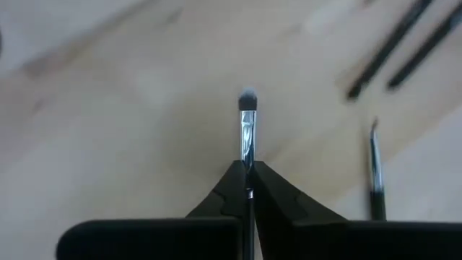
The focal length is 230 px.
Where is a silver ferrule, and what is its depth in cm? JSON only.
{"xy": [376, 163], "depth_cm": 12.8}
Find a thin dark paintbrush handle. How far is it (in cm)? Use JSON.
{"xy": [438, 38], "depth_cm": 13.1}
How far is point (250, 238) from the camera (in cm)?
11.0
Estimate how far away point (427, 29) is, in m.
0.129
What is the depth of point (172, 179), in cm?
10.7
